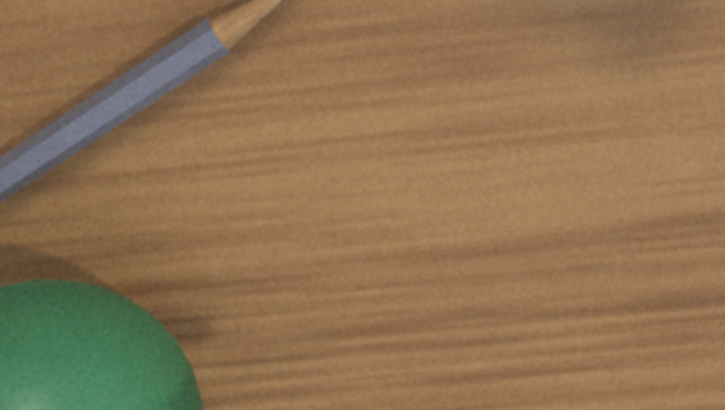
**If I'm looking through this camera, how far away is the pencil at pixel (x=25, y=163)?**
13.9 centimetres

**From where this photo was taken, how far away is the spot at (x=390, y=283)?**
16.2 centimetres

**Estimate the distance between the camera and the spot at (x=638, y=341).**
17.2 centimetres

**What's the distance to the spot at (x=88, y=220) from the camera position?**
15.1 centimetres

